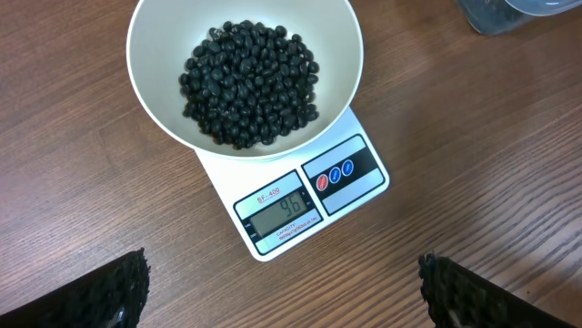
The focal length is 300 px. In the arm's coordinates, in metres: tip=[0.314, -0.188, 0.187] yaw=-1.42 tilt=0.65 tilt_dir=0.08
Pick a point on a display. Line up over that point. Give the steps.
Display: pixel (289, 208)
Where the gripper would land: (280, 237)
Gap right in the image ~ 0.009 m
Gap up in the image ~ 0.027 m
Image right, in the arm's axes = (cos(yaw), sin(yaw)) = (cos(-1.42), sin(-1.42)) = (0.150, -0.989)
Image up, in the arm's axes = (-sin(yaw), cos(yaw)) = (0.989, 0.150)
Move = gap right * image right + gap up * image up = 0.009 * (0.150, -0.989) + 0.027 * (0.989, 0.150) = (0.028, -0.005) m
Target = tip + move = (0.314, -0.188) + (0.028, -0.005) = (0.342, -0.193) m
Length of the move = sqrt(0.028**2 + (-0.005)**2) = 0.028 m
Lined up already (within 0.02 m)? 0.028 >= 0.02, so no
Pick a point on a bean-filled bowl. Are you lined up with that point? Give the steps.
Bean-filled bowl: pixel (243, 100)
Where the gripper would land: (280, 237)
Gap right in the image ~ -0.034 m
Gap up in the image ~ 0.116 m
Image right, in the arm's axes = (cos(yaw), sin(yaw)) = (cos(-1.42), sin(-1.42)) = (0.150, -0.989)
Image up, in the arm's axes = (-sin(yaw), cos(yaw)) = (0.989, 0.150)
Move = gap right * image right + gap up * image up = -0.034 * (0.150, -0.989) + 0.116 * (0.989, 0.150) = (0.110, 0.051) m
Target = tip + move = (0.314, -0.188) + (0.110, 0.051) = (0.424, -0.137) m
Length of the move = sqrt(0.110**2 + 0.051**2) = 0.121 m
Lined up (within 0.02 m)? 0.121 >= 0.02, so no
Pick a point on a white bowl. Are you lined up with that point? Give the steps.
White bowl: pixel (170, 24)
Where the gripper would land: (280, 237)
Gap right in the image ~ -0.093 m
Gap up in the image ~ 0.172 m
Image right, in the arm's axes = (cos(yaw), sin(yaw)) = (cos(-1.42), sin(-1.42)) = (0.150, -0.989)
Image up, in the arm's axes = (-sin(yaw), cos(yaw)) = (0.989, 0.150)
Move = gap right * image right + gap up * image up = -0.093 * (0.150, -0.989) + 0.172 * (0.989, 0.150) = (0.156, 0.118) m
Target = tip + move = (0.314, -0.188) + (0.156, 0.118) = (0.470, -0.070) m
Length of the move = sqrt(0.156**2 + 0.118**2) = 0.196 m
Lined up (within 0.02 m)? 0.196 >= 0.02, so no
